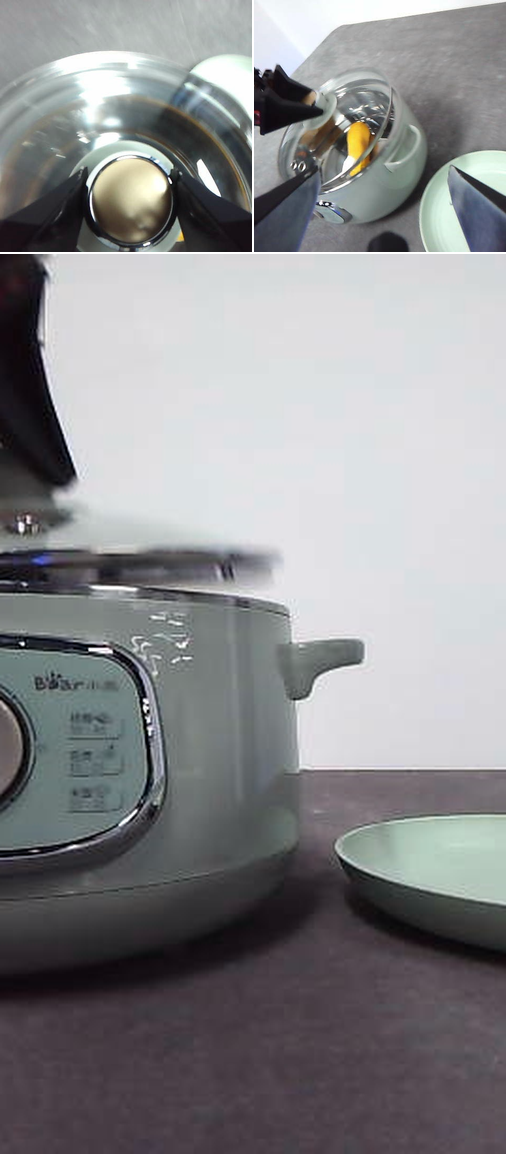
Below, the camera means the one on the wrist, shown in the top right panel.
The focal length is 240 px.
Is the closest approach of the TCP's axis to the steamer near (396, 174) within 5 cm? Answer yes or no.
no
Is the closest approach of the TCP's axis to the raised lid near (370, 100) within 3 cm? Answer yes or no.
no
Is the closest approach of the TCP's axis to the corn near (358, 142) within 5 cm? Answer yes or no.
no
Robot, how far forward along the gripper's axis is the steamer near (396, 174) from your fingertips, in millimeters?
roughly 185 mm
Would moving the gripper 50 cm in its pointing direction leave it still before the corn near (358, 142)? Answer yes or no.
no
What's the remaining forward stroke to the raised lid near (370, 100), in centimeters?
roughly 35.2 cm
